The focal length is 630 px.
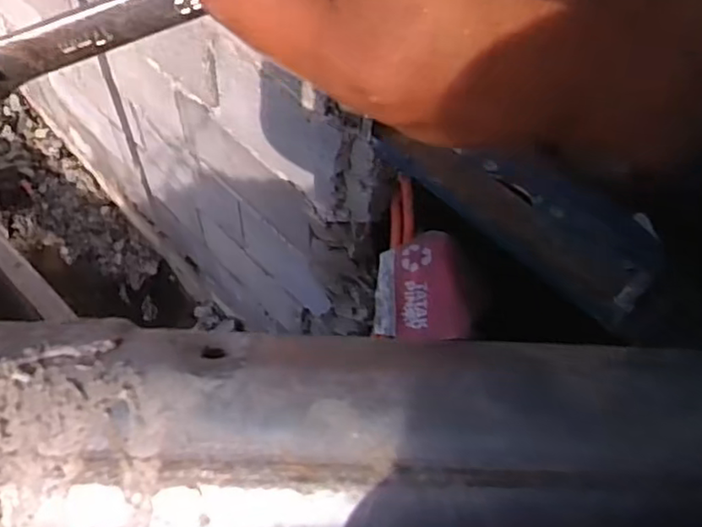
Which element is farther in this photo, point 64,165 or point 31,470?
point 64,165

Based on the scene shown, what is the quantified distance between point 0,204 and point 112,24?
2398 millimetres

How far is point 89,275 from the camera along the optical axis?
2212mm

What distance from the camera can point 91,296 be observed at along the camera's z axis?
87.62 inches

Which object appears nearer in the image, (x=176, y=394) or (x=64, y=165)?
(x=176, y=394)

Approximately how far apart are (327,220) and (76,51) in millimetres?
919

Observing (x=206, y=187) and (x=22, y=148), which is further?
(x=22, y=148)

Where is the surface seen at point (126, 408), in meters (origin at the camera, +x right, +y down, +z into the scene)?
(-0.039, 0.025, 0.109)

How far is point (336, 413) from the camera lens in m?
0.111

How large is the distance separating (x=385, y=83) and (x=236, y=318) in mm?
1828

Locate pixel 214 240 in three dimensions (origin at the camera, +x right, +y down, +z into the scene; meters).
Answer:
(-0.350, -0.059, 1.614)

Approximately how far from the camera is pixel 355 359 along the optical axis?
0.119 metres

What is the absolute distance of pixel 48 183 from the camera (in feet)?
7.443

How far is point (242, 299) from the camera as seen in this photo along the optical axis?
1.790 m

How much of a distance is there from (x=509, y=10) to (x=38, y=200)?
2.438 meters

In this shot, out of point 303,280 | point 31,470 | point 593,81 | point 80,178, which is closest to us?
point 31,470

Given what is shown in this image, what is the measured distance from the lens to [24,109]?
2.285m

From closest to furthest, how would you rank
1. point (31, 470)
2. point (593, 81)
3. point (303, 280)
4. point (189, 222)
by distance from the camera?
point (31, 470)
point (593, 81)
point (303, 280)
point (189, 222)

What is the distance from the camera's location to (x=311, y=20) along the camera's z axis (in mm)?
129

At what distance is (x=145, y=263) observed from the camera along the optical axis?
2152mm

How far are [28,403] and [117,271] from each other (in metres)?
2.155

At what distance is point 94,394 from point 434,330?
88.3 centimetres

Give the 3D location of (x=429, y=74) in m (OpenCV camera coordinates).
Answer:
(0.016, -0.038, 0.126)
